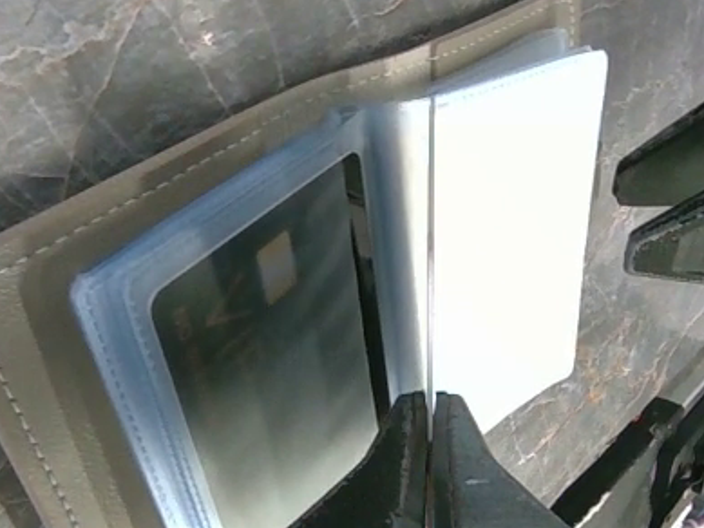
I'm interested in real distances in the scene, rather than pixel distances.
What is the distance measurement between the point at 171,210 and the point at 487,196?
7.2 cm

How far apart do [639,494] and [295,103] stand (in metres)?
0.326

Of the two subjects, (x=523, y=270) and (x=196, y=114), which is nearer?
(x=196, y=114)

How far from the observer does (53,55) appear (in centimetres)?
11.6

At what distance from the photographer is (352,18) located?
0.151 m

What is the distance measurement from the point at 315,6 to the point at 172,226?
4.9cm

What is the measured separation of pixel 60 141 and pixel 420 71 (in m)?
0.076

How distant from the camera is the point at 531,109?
0.170m

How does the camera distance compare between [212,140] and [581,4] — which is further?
[581,4]

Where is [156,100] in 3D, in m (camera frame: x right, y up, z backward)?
(-0.030, 0.025, -0.128)

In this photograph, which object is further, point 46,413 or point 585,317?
point 585,317

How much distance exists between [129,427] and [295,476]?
4.4cm

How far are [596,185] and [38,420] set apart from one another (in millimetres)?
178

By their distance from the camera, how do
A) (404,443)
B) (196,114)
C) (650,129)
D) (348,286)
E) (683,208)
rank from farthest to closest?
(650,129), (683,208), (348,286), (196,114), (404,443)

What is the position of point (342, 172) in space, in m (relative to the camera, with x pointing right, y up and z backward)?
(-0.001, 0.017, -0.148)

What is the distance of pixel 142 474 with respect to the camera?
13.3 centimetres

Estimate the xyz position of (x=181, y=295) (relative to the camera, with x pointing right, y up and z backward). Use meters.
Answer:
(-0.026, -0.005, -0.127)

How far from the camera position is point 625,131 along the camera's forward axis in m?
0.247

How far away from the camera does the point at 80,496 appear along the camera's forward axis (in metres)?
0.136

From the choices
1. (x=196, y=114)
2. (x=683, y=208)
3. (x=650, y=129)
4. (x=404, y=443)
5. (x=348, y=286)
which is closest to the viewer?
(x=404, y=443)

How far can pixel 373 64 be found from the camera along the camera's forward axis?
157 mm

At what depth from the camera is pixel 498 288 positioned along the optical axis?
188 mm

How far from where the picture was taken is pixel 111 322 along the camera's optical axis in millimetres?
118
